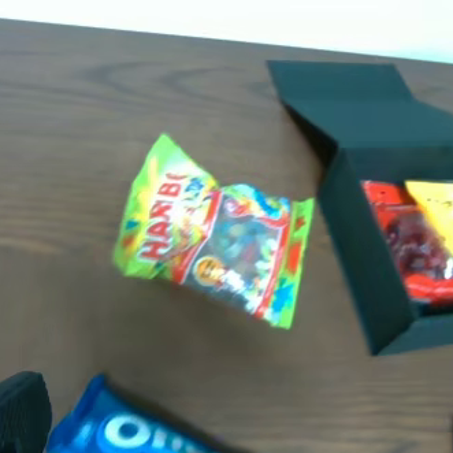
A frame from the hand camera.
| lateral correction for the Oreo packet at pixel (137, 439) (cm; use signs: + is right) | -7.2 |
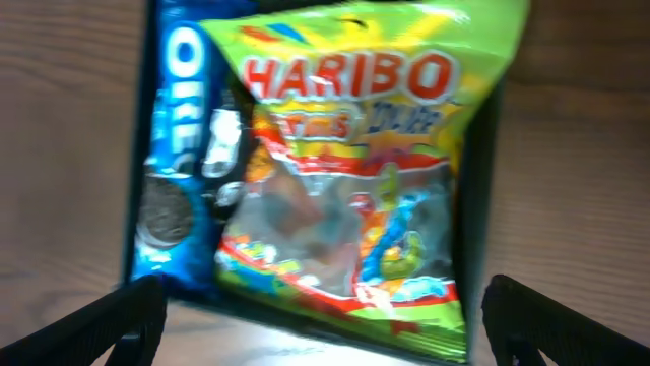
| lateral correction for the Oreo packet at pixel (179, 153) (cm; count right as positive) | -7.9 |
